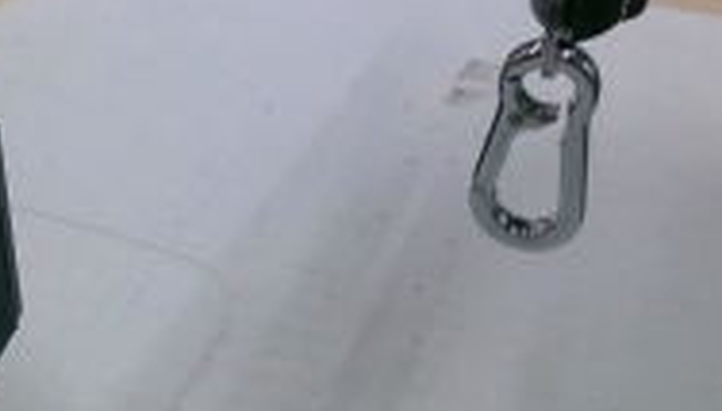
the silver carabiner at (531, 163) depth - 16.2 in
depth margin the surface at (378, 9) over the surface at (547, 278) - 6.8 in
the surface at (409, 316)/the surface at (282, 59) closer to camera - The surface at (409, 316)
camera-to-surface at (385, 109) distance - 17.3 in
proximity winner the surface at (520, 393) vs the surface at (78, 197) - The surface at (520, 393)
line length the silver carabiner at (531, 163) to the surface at (78, 197) - 8.5 in
